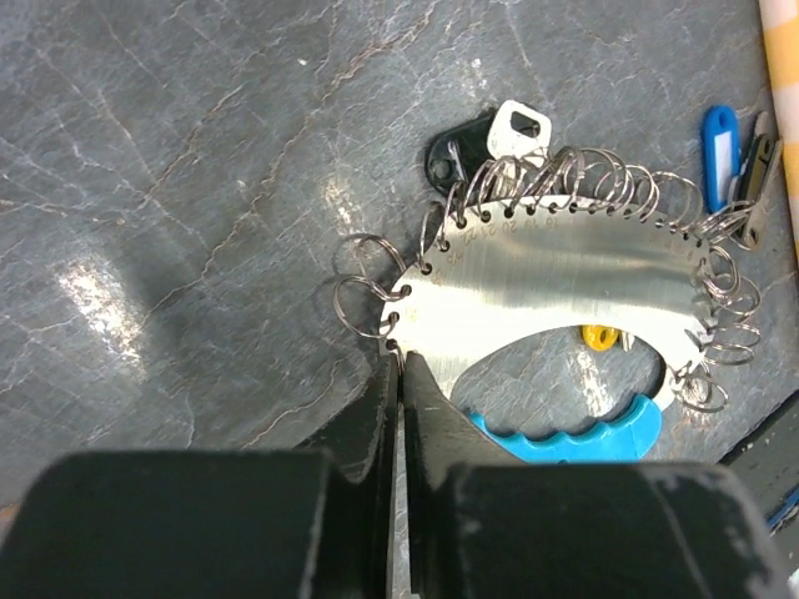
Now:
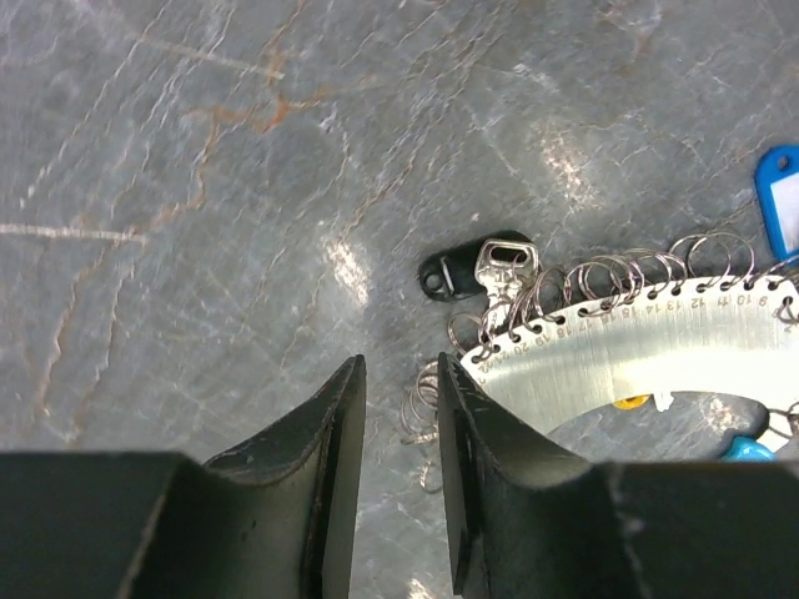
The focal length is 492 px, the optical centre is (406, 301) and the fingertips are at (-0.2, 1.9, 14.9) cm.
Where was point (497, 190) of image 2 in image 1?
[511, 80]
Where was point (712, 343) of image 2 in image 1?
[651, 285]
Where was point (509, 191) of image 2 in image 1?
[522, 85]
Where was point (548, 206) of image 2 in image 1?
[553, 113]
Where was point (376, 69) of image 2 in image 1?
out of view
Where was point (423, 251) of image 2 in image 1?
[426, 134]
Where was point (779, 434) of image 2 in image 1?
[672, 391]
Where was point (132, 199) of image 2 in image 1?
out of view
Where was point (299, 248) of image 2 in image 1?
[264, 91]
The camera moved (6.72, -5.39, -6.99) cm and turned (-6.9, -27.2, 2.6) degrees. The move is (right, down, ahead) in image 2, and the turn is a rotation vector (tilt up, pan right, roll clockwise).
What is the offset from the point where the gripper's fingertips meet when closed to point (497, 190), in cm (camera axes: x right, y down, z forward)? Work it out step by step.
Same point in image 1: (511, 80)
Lens distortion: small
With the camera's turn undone = (511, 80) rotated by (6.9, 27.2, -2.6) degrees = (813, -83)
Parallax in x = 813 - 497 = 316 px
Pixels from centre = 813 - 406 = 407 px
Depth = (focal length × move right - pixels from centre × move ahead) / parallax = (492 × 6.72 - 407 × (-6.99)) / 316 = (3306.24 - (-2844.93)) / 316 = 6151.17 / 316 = 19.5 cm
Right of the camera = (x - centre x) × depth / focal length = (497 - 406) × 19.5 / 492 = 3.6 cm
Down from the camera = (y - centre y) × depth / focal length = (190 - 301) × 19.5 / 492 = -4.4 cm
From the fingertips = (right, down, depth) - fingertips = (3.6, -4.4, 19.5) - (-0.2, 1.9, 14.9) = (3.8, -6.3, 4.6) cm
Between the fingers? no
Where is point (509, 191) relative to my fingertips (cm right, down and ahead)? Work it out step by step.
Same point in image 1: (522, 85)
Lens distortion: small
With the camera's turn undone = (522, 85) rotated by (6.9, 27.2, -2.6) degrees = (832, -81)
Parallax in x = 832 - 509 = 323 px
Pixels from centre = 832 - 406 = 426 px
Depth = (focal length × move right - pixels from centre × move ahead) / parallax = (492 × 6.72 - 426 × (-6.99)) / 323 = (3306.24 - (-2977.74)) / 323 = 6283.98 / 323 = 19.5 cm
Right of the camera = (x - centre x) × depth / focal length = (509 - 406) × 19.5 / 492 = 4.1 cm
Down from the camera = (y - centre y) × depth / focal length = (191 - 301) × 19.5 / 492 = -4.4 cm
From the fingertips = (right, down, depth) - fingertips = (4.1, -4.4, 19.5) - (-0.2, 1.9, 14.9) = (4.3, -6.3, 4.6) cm
Between the fingers? no
